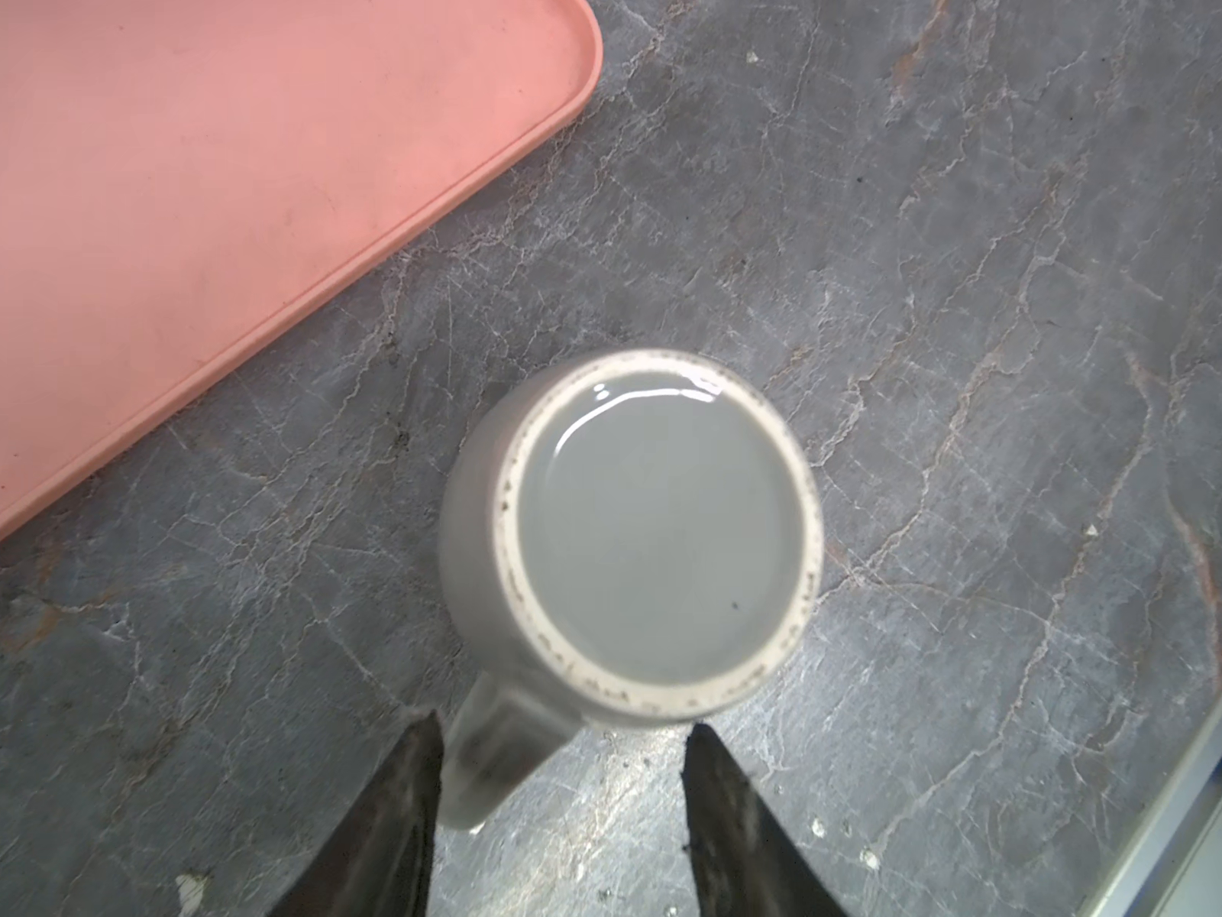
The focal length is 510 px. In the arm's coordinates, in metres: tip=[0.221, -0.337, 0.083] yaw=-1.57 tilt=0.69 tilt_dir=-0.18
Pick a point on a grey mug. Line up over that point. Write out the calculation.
Grey mug: pixel (654, 539)
Going straight down, the gripper lands at: (525, 670)
Gap right in the picture ≈ 0.011 m
Gap up in the picture ≈ 0.034 m
Picture right, in the arm's axes = (cos(yaw), sin(yaw)) = (cos(-1.57), sin(-1.57)) = (0.001, -1.000)
Picture up, in the arm's axes = (-sin(yaw), cos(yaw)) = (1.000, 0.001)
Move = gap right · picture right + gap up · picture up = 0.011 · (0.001, -1.000) + 0.034 · (1.000, 0.001) = (0.034, -0.011) m
New position = tip + move = (0.221, -0.337) + (0.034, -0.011) = (0.255, -0.348) m
Length of the move = √(0.034² + (-0.011)²) = 0.036 m
Lined up already (within 0.02 m)? 0.036 ≥ 0.02, so no
